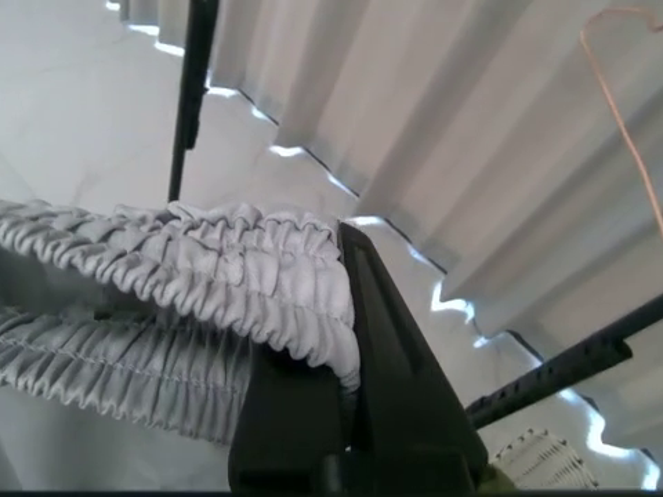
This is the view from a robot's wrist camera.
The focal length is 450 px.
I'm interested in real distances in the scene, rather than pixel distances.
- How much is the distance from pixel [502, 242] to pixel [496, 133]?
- 0.30 metres
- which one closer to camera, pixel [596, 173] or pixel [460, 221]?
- pixel [596, 173]
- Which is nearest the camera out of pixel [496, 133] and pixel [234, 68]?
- pixel [496, 133]
